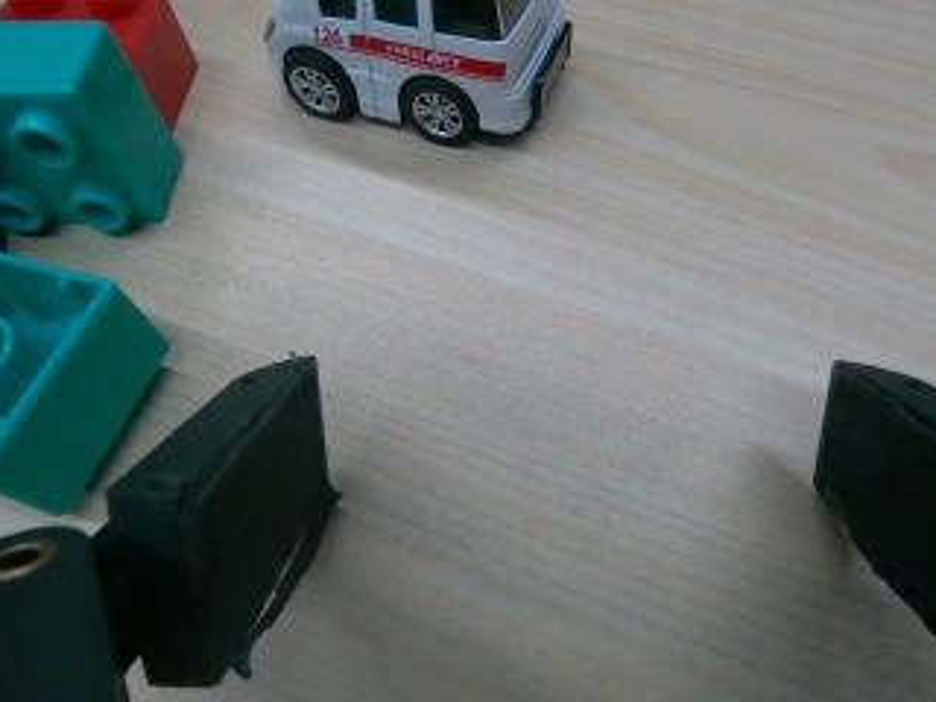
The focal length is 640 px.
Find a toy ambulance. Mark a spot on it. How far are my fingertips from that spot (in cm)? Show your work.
Where the fingertips would meet: pixel (566, 387), depth ≈ 11.2 cm
Toy ambulance: pixel (437, 65), depth ≈ 12.6 cm
Forward = object depth − fingertip depth = 12.6 − 11.2 = 1.4 cm
Right of the fingertips ≈ -2.5 cm
Down from the fingertips ≈ -6.3 cm
Distance = √(forward² + right² + down²) = √(1.4² + (-2.5)² + (-6.3)²) = 6.9 cm
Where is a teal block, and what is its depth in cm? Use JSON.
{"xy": [33, 349], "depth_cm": 9.3}
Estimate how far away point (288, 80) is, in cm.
13.9
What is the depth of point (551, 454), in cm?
10.6
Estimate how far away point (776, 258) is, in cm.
12.7
